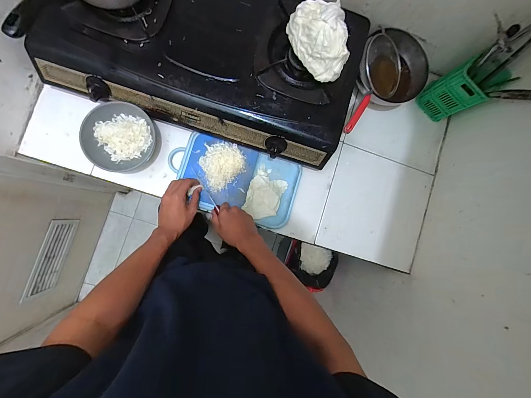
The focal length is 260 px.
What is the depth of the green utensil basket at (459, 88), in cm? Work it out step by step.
Edges: (428, 117), (505, 69)
True size ≈ 23.9 cm
Size in pixels = √((505 - 428)² + (117 - 69)²) = 91 px
Depth = focal length × true size / size in pixels = 260 × 23.9 / 91 = 68.3 cm
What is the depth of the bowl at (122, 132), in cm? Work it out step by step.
Edges: (78, 136), (156, 137)
True size ≈ 18.6 cm
Size in pixels = √((156 - 78)² + (137 - 136)²) = 78 px
Depth = focal length × true size / size in pixels = 260 × 18.6 / 78 = 62.0 cm
